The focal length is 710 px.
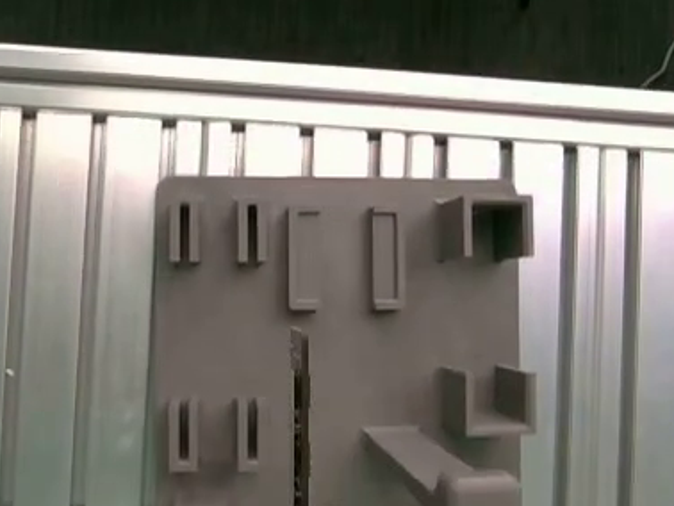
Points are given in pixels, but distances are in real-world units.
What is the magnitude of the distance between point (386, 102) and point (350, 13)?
891 mm

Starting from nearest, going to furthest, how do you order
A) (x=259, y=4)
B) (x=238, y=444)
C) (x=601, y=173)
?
(x=238, y=444) < (x=601, y=173) < (x=259, y=4)

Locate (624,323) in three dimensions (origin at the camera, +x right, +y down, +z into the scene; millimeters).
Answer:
(170, 42, 440)

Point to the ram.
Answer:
[300,424]

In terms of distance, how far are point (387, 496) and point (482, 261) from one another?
0.473 feet

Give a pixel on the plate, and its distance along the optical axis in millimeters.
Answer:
(339,362), 400 millimeters

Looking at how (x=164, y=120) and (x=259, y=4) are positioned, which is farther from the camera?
(x=259, y=4)

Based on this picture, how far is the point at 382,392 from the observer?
15.87 inches

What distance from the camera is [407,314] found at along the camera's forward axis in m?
0.408

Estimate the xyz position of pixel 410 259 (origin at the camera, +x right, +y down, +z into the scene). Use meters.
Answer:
(0.041, 0.004, 0.410)

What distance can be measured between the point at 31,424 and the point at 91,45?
0.950 meters

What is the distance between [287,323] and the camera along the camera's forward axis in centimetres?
39.6

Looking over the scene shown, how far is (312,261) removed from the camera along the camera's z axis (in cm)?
39.0

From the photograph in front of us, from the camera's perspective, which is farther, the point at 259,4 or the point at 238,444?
the point at 259,4

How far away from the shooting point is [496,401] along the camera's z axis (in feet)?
1.340

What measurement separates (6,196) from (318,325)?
189mm

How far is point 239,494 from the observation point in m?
0.386

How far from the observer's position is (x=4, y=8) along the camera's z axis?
3.775ft

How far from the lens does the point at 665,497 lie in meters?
0.438
